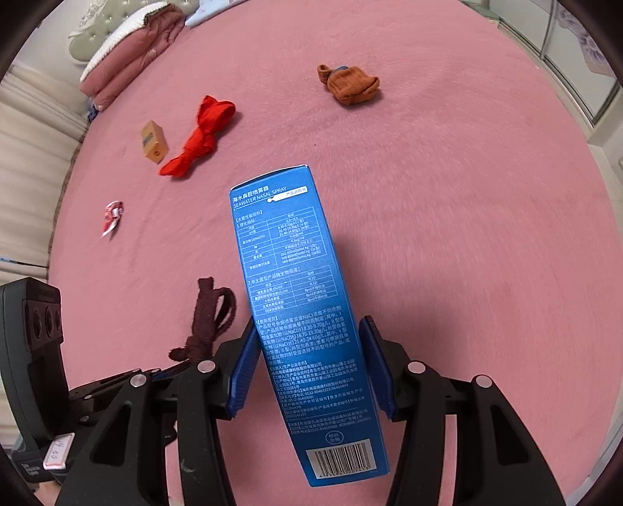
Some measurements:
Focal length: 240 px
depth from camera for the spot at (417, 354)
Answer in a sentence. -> I'd estimate 188 mm.
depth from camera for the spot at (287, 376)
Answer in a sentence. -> I'd estimate 101 mm.
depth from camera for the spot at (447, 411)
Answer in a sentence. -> I'd estimate 63 mm.
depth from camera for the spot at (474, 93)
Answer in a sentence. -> I'd estimate 200 mm.
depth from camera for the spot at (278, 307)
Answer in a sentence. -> I'd estimate 108 mm.
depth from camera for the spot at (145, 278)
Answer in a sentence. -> I'd estimate 318 mm.
